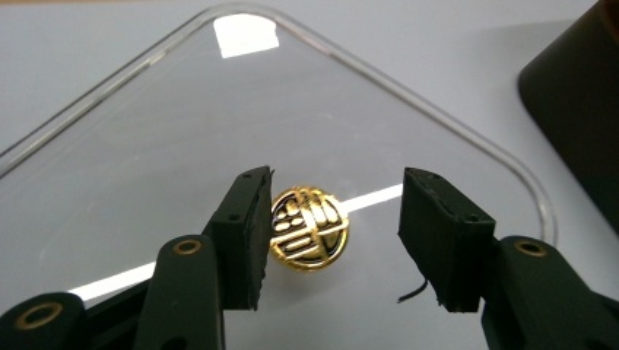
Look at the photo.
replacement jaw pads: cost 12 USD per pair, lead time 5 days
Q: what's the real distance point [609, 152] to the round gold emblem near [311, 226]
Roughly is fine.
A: 8 in
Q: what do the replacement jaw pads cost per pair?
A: They cost 12 USD per pair.
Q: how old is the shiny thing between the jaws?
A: Can't tell from a photo.
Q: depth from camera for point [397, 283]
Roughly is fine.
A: 6 in
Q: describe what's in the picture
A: A black two-jaw gripper is open around a round gold button-like piece on a pale, clear-rimmed surface, with part of a dark object at the right.
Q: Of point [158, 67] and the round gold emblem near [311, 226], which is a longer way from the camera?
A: point [158, 67]
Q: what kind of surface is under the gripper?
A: A smooth, pale surface with a clear, rounded rim around it.
